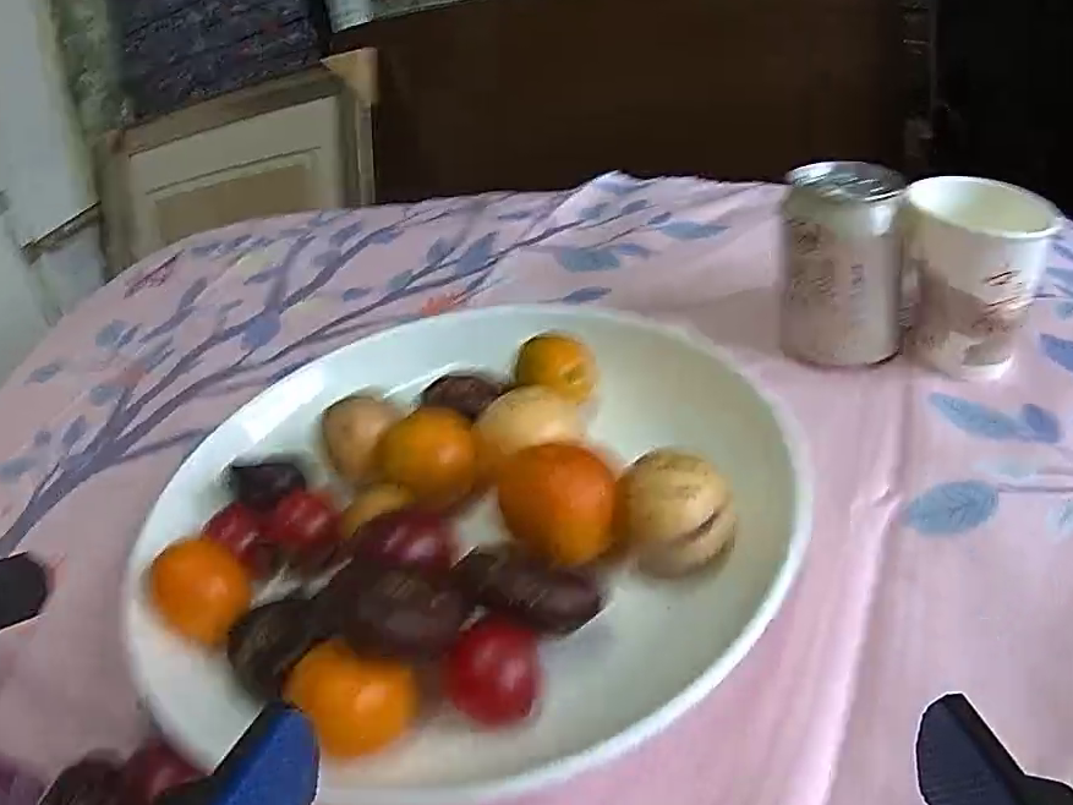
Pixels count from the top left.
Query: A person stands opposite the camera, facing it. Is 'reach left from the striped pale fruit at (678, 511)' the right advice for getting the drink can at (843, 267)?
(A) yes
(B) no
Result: A
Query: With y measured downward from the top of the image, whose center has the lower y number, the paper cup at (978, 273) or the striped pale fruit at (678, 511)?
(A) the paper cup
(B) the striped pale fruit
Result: A
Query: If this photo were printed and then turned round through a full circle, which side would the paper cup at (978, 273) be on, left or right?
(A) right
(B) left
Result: A
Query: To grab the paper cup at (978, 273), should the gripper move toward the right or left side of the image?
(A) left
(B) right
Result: B
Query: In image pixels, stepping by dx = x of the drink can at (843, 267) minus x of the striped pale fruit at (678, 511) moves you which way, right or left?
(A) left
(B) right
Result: B
